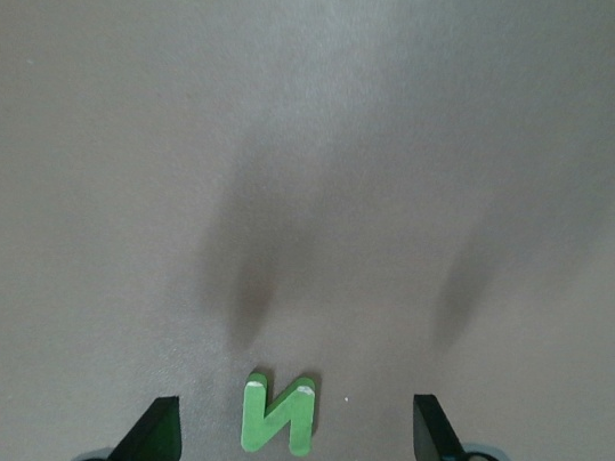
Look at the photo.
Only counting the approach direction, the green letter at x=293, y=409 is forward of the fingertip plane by 2.4 centimetres.
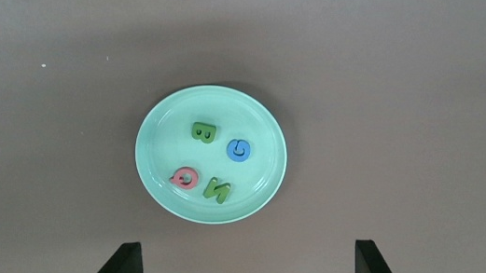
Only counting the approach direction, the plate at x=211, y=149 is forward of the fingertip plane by 33.0 centimetres.
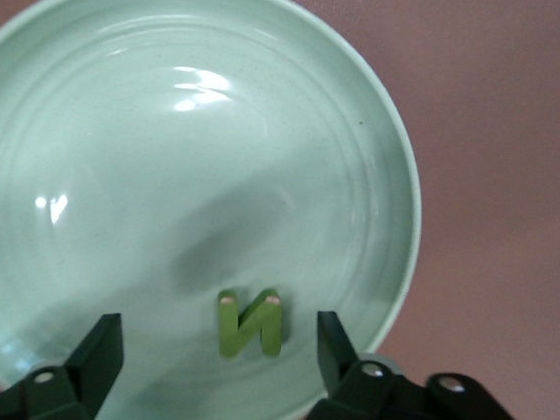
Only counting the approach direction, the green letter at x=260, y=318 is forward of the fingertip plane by 1.5 centimetres.
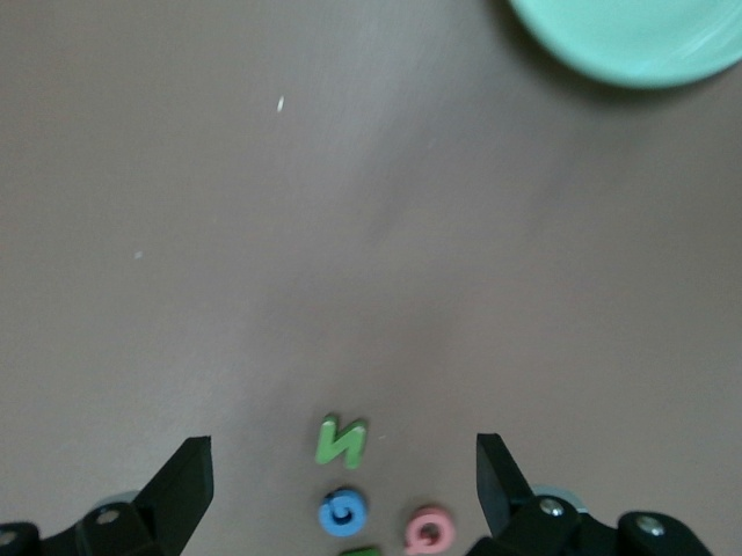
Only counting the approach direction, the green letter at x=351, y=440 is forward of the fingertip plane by 14.1 centimetres.
